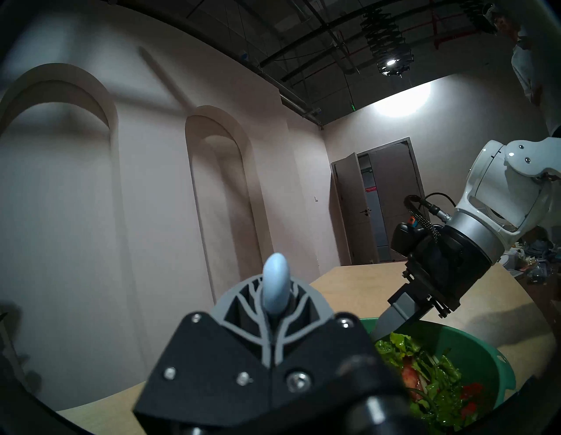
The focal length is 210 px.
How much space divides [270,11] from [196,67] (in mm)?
2167

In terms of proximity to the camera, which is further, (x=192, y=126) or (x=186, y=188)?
(x=192, y=126)

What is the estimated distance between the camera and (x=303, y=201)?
9.470 feet

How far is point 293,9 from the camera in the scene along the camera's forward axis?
9.449 ft

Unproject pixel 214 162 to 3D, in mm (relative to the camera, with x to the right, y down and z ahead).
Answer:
(-592, -521, 2042)

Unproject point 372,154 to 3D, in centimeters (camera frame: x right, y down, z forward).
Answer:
(193.8, -122.5, 407.5)

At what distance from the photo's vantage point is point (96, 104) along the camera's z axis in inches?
49.15

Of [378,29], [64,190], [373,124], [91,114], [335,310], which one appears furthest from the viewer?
[373,124]

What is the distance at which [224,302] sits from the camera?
0.09 m

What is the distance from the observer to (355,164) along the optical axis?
4.09m

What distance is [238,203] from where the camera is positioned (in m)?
2.19

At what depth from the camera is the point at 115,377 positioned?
3.310 feet

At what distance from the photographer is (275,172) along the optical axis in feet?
8.21

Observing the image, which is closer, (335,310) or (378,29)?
(335,310)

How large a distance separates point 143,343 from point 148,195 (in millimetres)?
929

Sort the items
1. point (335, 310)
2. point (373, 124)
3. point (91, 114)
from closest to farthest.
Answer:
1. point (335, 310)
2. point (91, 114)
3. point (373, 124)

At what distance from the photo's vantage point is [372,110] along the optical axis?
4012 millimetres

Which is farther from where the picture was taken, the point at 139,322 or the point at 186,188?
the point at 186,188

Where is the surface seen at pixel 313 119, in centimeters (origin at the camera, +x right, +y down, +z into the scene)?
(79.4, -200.0, 428.2)

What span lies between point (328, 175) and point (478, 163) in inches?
174.01

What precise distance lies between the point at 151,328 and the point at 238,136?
6.346ft

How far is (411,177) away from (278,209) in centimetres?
285.3

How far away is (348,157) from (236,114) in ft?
9.15
